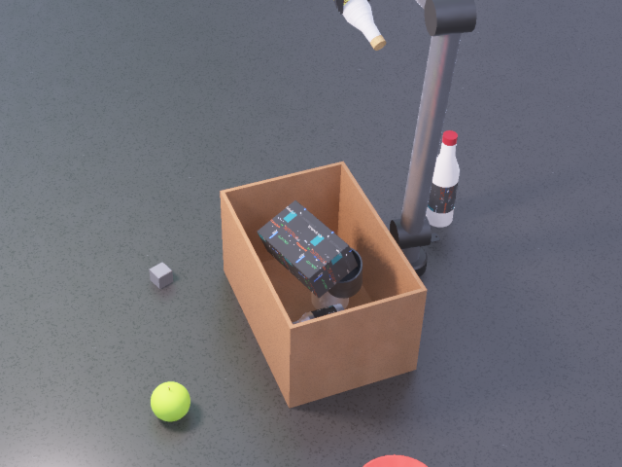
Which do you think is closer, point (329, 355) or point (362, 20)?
point (329, 355)

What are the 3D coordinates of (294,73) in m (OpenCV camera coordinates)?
(-0.041, -0.408, 2.778)

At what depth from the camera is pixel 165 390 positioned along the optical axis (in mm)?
1948

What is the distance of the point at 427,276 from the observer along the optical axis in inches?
89.02

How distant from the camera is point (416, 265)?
7.335 feet

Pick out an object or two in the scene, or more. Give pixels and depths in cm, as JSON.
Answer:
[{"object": "bottle", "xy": [444, 183], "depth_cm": 228.5}]

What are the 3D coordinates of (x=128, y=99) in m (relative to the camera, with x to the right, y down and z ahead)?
(-0.449, -0.329, 2.681)

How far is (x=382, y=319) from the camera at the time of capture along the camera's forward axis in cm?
193.7

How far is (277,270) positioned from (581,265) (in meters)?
0.64

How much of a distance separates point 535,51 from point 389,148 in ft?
1.92

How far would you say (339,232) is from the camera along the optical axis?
2293 millimetres

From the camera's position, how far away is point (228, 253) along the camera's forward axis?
2.17 meters

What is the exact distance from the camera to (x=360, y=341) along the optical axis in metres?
1.95

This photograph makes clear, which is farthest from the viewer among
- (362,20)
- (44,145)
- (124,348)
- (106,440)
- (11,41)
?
(11,41)

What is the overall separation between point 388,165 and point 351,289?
524mm

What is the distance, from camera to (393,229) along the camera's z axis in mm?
2209

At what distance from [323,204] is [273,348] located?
1.196 feet

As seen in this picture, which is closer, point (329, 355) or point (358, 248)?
point (329, 355)
